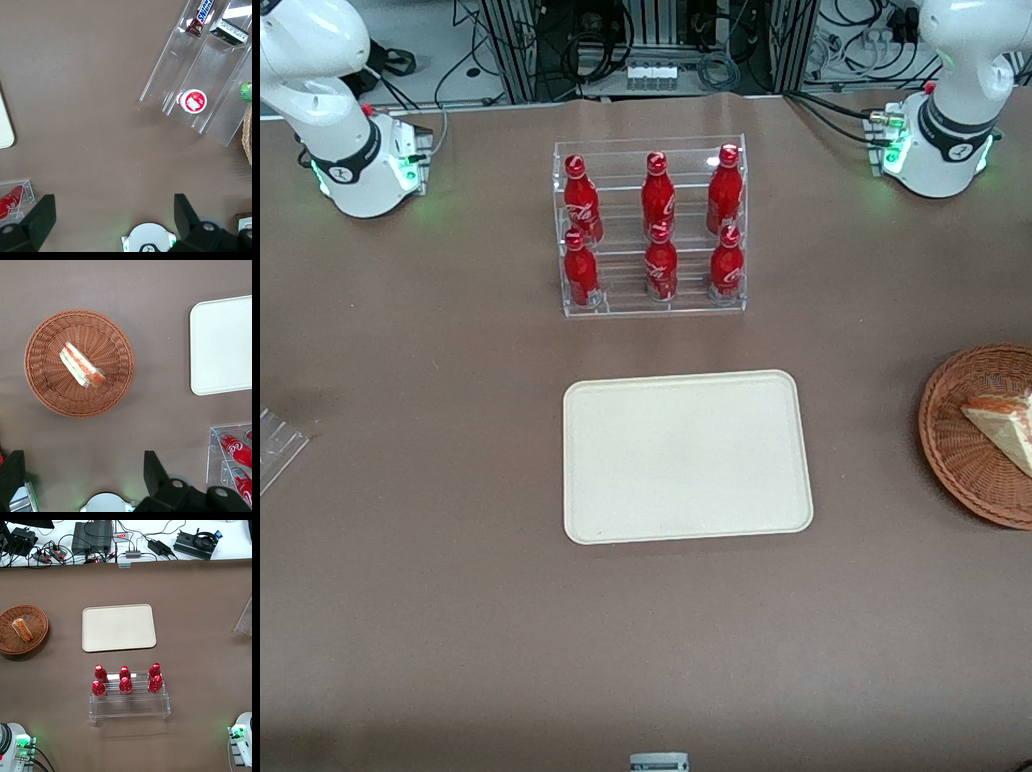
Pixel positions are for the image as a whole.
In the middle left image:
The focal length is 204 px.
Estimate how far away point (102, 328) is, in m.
0.545
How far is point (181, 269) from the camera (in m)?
0.527
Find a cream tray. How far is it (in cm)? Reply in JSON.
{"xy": [231, 343], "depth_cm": 57.9}
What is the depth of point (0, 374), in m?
0.601
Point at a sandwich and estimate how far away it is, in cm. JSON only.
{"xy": [81, 365], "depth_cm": 49.4}
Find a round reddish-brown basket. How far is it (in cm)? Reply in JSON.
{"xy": [48, 383], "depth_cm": 59.5}
